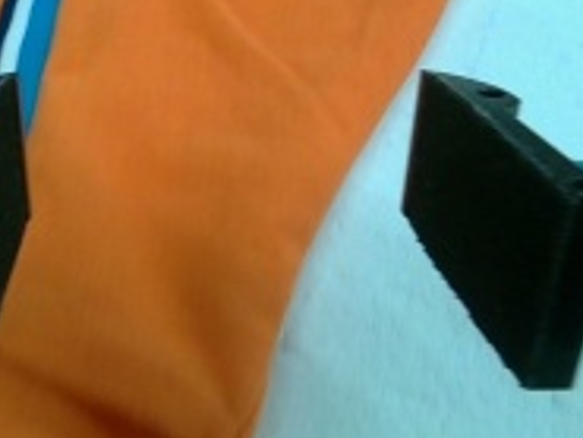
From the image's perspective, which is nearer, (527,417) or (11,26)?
(527,417)

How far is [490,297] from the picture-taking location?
3.73 inches

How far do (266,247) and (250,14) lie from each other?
7.0 centimetres

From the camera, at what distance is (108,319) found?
14.4 centimetres

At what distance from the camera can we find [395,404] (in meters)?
0.146

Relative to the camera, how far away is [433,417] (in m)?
0.146

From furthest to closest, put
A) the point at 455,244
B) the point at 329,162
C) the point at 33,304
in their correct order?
the point at 329,162 → the point at 33,304 → the point at 455,244

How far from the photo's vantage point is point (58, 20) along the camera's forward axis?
17.7cm

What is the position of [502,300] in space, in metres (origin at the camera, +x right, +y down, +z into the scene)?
(0.025, 0.010, 0.092)

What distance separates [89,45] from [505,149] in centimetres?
12.2

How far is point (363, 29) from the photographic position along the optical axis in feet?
0.623

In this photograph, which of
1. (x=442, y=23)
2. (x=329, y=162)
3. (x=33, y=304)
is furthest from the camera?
(x=442, y=23)

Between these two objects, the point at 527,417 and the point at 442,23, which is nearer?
the point at 527,417

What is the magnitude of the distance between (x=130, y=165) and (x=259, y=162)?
31 millimetres

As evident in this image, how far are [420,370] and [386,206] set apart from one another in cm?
3.8

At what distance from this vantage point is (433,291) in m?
0.159

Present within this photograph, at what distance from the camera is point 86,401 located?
0.447 ft

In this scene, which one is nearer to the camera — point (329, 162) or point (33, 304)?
point (33, 304)

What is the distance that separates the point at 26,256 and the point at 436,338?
0.090 metres

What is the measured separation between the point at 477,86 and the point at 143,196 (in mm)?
83

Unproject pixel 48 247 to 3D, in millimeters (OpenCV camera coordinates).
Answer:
(-54, 7, 148)

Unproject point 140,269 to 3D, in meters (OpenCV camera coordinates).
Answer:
(-0.034, 0.011, 0.150)

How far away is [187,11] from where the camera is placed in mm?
184
